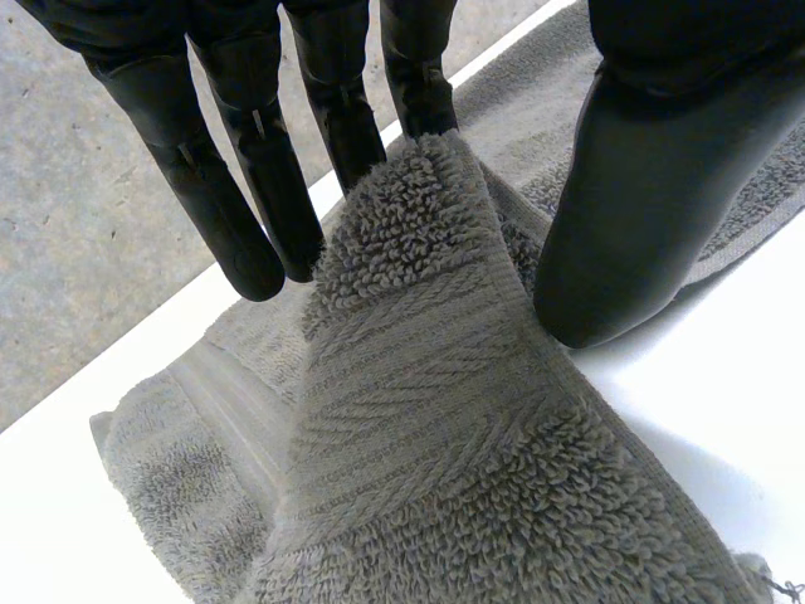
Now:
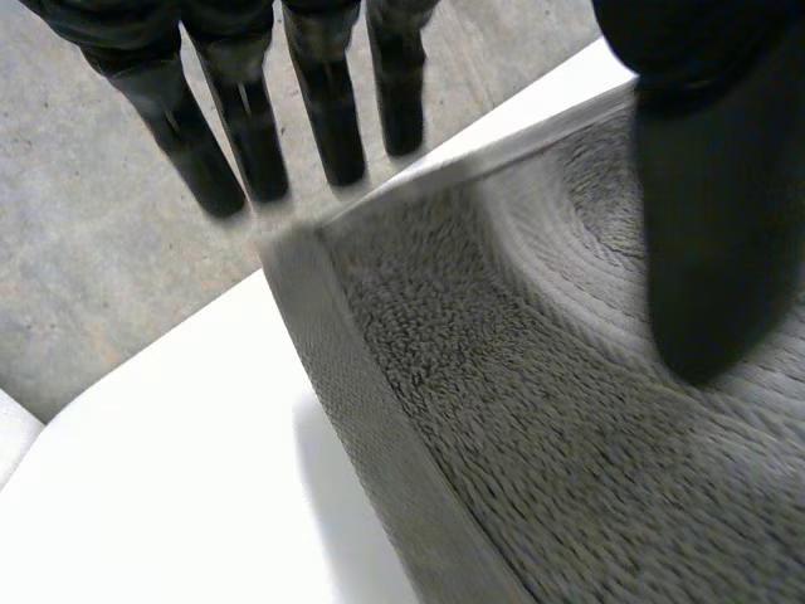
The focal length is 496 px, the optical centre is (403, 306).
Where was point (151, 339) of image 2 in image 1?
[5, 425]
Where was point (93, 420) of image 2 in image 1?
out of view
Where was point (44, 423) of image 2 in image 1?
out of view
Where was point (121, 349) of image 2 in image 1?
out of view
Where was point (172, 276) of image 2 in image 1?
[21, 367]
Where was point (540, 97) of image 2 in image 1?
[325, 189]
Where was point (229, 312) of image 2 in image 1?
[75, 393]
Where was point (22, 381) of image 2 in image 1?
out of view
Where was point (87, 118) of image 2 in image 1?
out of view
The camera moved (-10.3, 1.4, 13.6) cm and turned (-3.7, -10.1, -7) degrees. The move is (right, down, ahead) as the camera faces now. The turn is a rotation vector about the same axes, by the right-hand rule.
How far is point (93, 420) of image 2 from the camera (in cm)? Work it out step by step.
In image 1: out of view, so can't triangulate
Depth by eye ≈ 39.7 cm
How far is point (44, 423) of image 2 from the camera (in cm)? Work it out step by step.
In image 1: out of view, so can't triangulate
Depth by eye ≈ 48.2 cm
